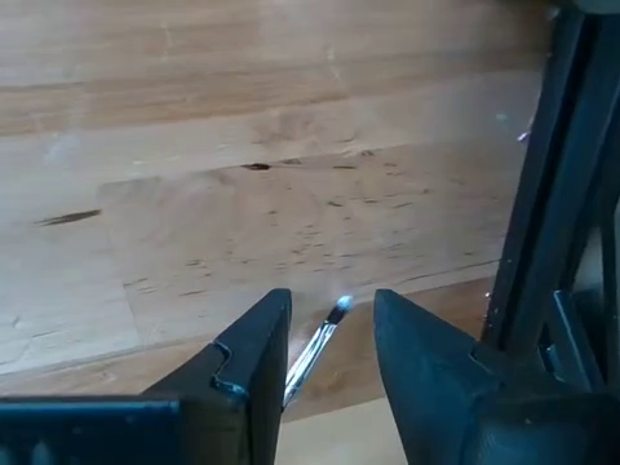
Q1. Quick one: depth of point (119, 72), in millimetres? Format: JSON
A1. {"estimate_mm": 72}

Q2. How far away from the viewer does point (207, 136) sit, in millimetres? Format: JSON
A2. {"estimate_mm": 82}

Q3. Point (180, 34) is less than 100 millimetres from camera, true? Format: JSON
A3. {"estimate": true}

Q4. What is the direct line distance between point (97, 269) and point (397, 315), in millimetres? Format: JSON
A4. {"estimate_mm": 64}

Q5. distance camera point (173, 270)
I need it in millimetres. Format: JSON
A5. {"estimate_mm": 93}

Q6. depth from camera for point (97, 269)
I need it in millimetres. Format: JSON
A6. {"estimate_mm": 87}

